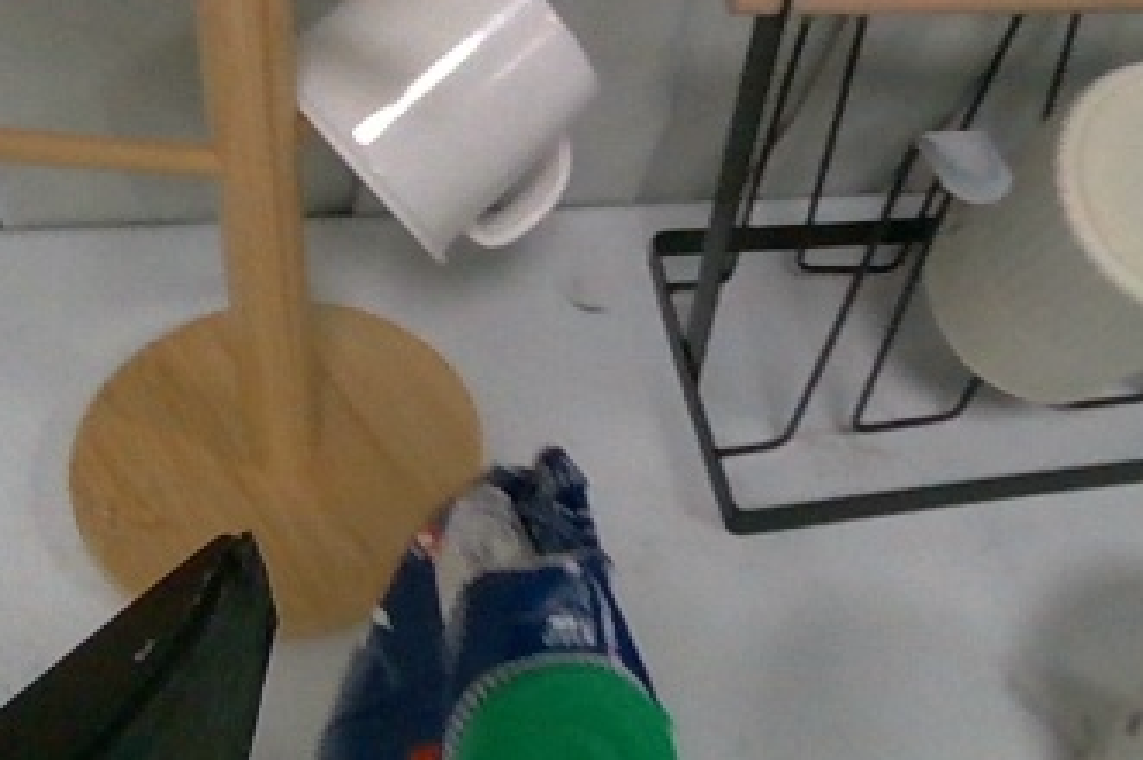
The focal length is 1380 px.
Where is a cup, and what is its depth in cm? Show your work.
Location: (450, 81)
Endpoints: (361, 178), (554, 15)
Span in pixels = √((554 - 361)² + (178 - 15)²) = 253 px
Actual span ≈ 6.5 cm
Depth = focal length × actual span / span in pixels = 1380 × 6.5 / 253 = 35.5 cm
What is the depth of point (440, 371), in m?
0.470
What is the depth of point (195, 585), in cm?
8.9
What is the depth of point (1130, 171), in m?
0.365
